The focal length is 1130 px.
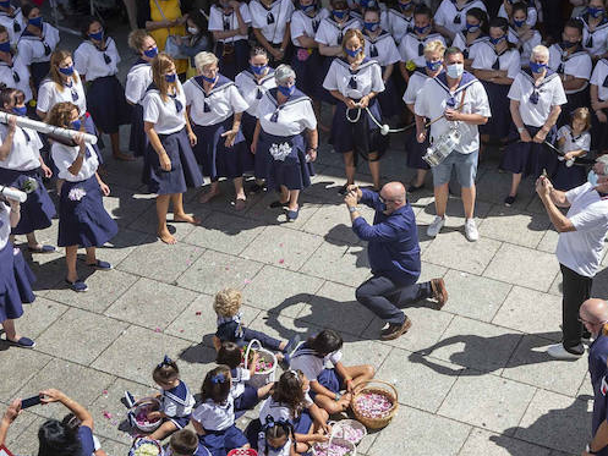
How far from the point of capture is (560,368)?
9087mm

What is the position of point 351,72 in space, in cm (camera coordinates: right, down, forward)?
(48, -154, 1130)

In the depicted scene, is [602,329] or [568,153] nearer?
[602,329]

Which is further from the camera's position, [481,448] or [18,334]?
[18,334]

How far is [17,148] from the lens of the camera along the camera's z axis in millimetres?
10088

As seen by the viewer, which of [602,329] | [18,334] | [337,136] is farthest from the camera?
[337,136]

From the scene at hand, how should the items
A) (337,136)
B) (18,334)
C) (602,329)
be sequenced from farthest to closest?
(337,136) > (18,334) > (602,329)

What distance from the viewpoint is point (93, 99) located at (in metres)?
12.1

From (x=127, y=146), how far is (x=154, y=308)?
10.5ft

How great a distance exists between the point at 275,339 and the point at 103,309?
2.23 meters

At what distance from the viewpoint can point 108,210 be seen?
1141 cm

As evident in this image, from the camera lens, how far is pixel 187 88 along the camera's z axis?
11.1 metres

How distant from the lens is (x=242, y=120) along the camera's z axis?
447 inches

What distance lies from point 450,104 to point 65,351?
413 centimetres

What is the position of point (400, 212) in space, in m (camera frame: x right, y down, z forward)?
(0.80, -0.13, 9.24)

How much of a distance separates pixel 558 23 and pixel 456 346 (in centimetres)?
606

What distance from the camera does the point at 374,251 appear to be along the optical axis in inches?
369

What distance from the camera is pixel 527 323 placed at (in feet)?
31.7

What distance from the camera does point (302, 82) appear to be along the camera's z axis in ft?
41.7

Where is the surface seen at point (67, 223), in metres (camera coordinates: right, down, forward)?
(-2.08, -0.04, 10.25)

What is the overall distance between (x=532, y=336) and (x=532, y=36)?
135 inches

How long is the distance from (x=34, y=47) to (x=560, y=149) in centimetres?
551

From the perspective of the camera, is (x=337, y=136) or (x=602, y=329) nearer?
(x=602, y=329)
